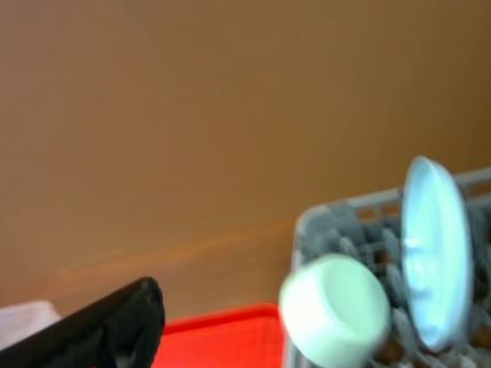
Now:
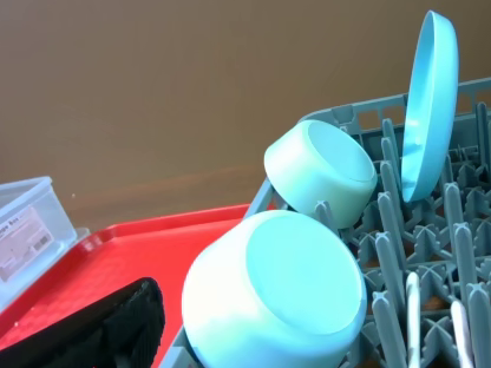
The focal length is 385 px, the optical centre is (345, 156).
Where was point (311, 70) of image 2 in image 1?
[298, 147]
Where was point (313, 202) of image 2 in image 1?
[337, 361]
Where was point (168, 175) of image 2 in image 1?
[161, 245]
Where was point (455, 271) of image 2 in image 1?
out of view
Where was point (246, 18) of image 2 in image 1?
[224, 107]
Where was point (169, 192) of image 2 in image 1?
[169, 271]
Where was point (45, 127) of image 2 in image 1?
[21, 218]
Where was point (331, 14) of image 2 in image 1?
[314, 98]
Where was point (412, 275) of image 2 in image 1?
out of view
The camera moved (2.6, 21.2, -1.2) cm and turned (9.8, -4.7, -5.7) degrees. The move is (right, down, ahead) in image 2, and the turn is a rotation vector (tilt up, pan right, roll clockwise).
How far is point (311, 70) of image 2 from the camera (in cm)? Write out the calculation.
Match in image 1: (298, 147)
Lens distortion: small
Corrected for the turn = (298, 147) rotated by (-9.8, 4.7, 5.7) degrees = (327, 210)
Shift in y = 210 - 70 = 140 px
Pixels from centre = 210 - 156 = 54 px
Depth = (focal length * move down - pixels from centre * move ahead) / shift = (385 * 21.2 - 54 * (-1.2)) / 140 = (8162 - (-64.8)) / 140 = 8226.8 / 140 = 58.8 cm
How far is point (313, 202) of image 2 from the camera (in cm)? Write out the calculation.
Match in image 1: (337, 361)
Lens distortion: small
Corrected for the turn = (337, 361) rotated by (-9.8, 4.7, 5.7) degrees = (343, 454)
Shift in y = 454 - 202 = 252 px
Pixels from centre = 454 - 156 = 298 px
Depth = (focal length * move down - pixels from centre * move ahead) / shift = (385 * 21.2 - 298 * (-1.2)) / 252 = (8162 - (-357.6)) / 252 = 8519.6 / 252 = 33.8 cm
